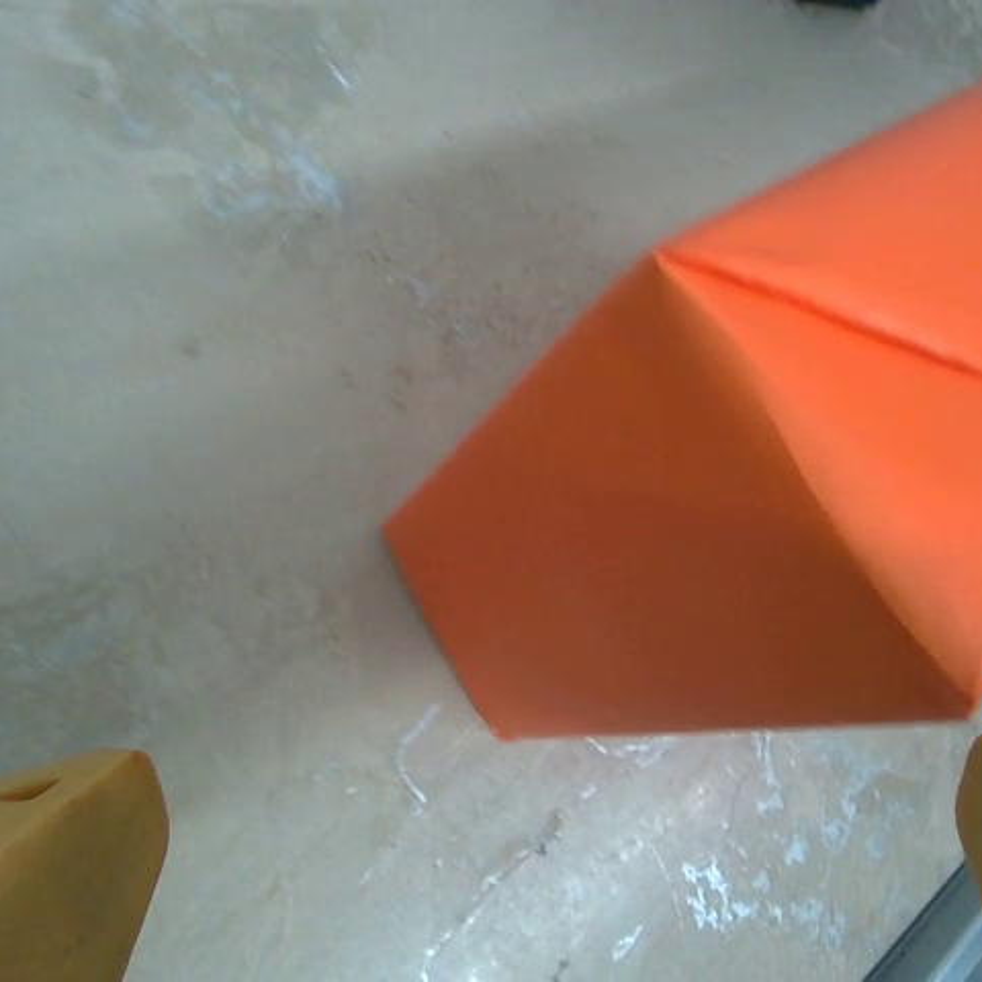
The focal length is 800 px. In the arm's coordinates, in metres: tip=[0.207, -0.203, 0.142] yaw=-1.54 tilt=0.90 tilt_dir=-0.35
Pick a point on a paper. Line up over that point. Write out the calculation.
Paper: at (862, 471)
Where the gripper would land: (338, 776)
Gap right in the picture ≈ 0.030 m
Gap up in the picture ≈ 0.036 m
Picture right, in the arm's axes = (cos(yaw), sin(yaw)) = (cos(-1.54), sin(-1.54)) = (0.031, -1.000)
Picture up, in the arm's axes = (-sin(yaw), cos(yaw)) = (1.000, 0.031)
Move = gap right × picture right + gap up × picture up = 0.030 × (0.031, -1.000) + 0.036 × (1.000, 0.031) = (0.037, -0.029) m
New position = tip + move = (0.207, -0.203) + (0.037, -0.029) = (0.244, -0.232) m
Distance to move = √(0.037² + (-0.029)²) = 0.047 m
Already lined up (within 0.02 m)? 0.047 ≥ 0.02, so no
